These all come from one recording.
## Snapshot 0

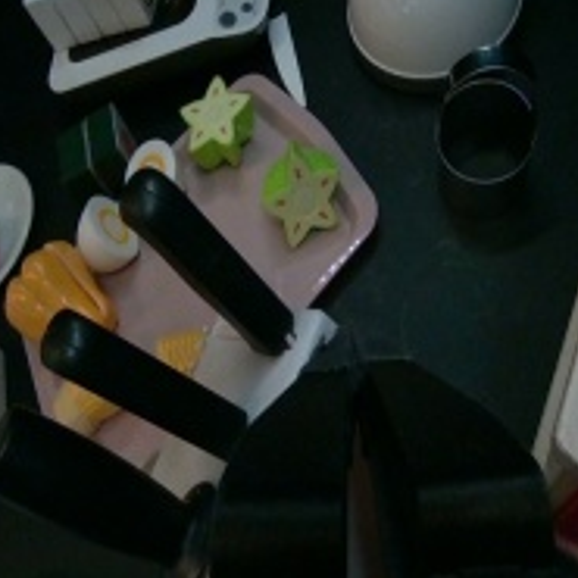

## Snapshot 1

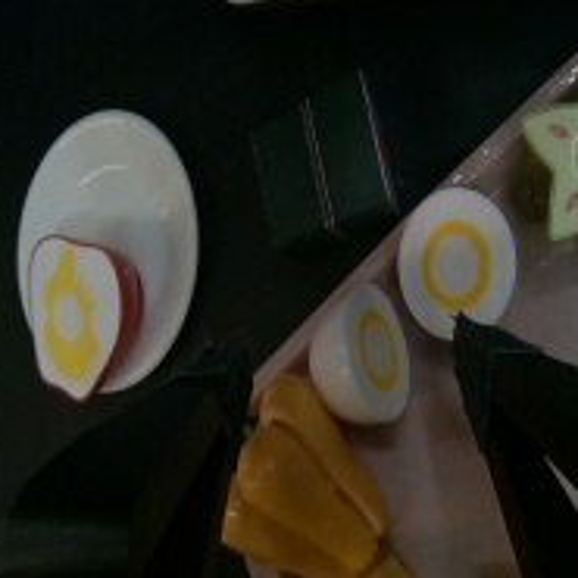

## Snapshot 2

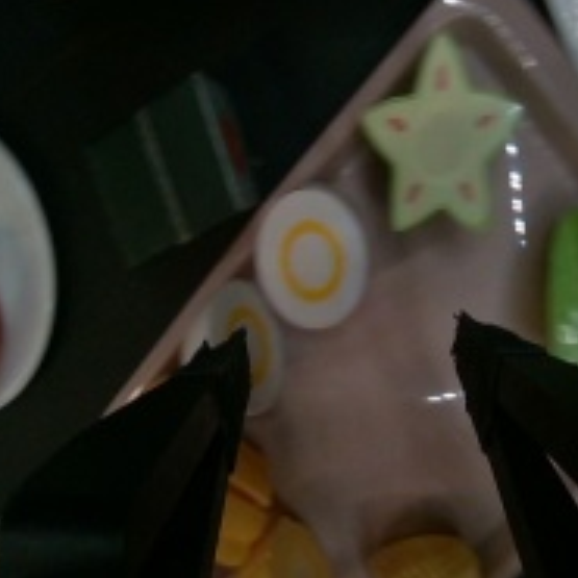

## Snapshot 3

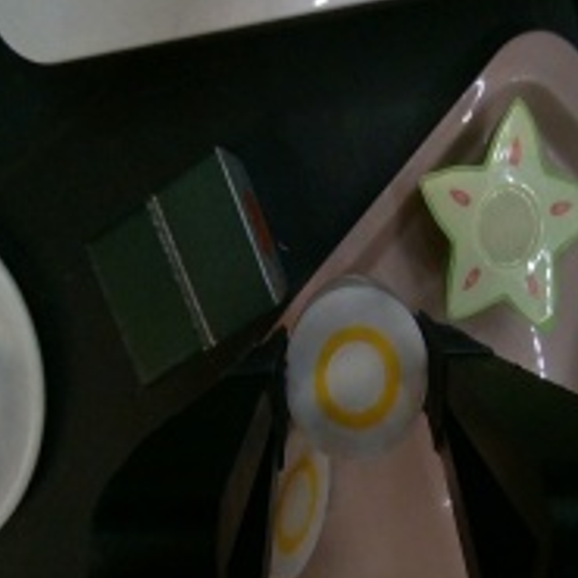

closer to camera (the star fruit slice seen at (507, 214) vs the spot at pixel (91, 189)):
the star fruit slice seen at (507, 214)
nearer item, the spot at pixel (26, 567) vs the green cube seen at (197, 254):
the green cube seen at (197, 254)
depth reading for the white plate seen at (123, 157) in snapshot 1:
245 mm
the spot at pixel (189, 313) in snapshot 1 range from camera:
232 mm
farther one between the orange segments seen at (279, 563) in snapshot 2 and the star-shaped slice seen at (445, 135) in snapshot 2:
the orange segments
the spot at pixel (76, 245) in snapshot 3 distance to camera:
185 mm
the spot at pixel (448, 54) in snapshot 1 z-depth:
197 mm
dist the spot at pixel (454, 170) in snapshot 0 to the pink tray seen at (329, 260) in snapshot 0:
82 mm
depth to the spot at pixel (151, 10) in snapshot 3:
141 mm
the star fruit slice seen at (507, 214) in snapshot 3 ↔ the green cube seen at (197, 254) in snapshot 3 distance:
88 mm
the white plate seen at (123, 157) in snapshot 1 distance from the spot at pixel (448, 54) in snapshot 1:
156 mm
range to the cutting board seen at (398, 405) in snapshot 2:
200 mm
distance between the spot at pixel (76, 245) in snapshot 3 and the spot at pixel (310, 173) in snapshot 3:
88 mm
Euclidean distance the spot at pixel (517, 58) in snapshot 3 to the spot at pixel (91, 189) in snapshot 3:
150 mm
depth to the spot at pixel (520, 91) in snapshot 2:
175 mm
